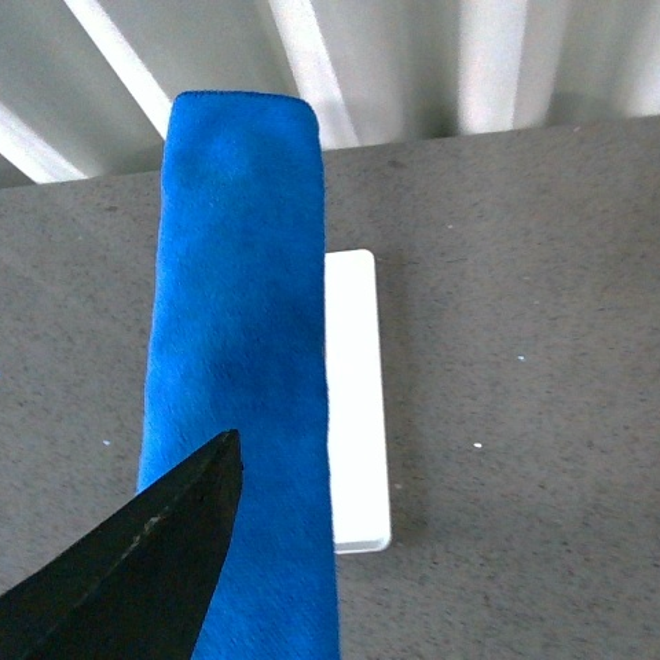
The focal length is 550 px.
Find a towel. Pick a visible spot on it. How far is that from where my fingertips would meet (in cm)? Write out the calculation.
Where the fingertips would meet: at (456, 453), depth ≈ 10.2 cm
Towel: at (235, 344), depth ≈ 28.8 cm
Forward = object depth − fingertip depth = 28.8 − 10.2 = 18.6 cm
Right of the fingertips ≈ -9.9 cm
Down from the fingertips ≈ -1.8 cm
Straight-line distance = √(forward² + right² + down²) = √(18.6² + (-9.9)² + (-1.8)²) = 21.1 cm
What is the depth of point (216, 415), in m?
0.271
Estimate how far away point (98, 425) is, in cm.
45.1
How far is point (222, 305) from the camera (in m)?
0.296
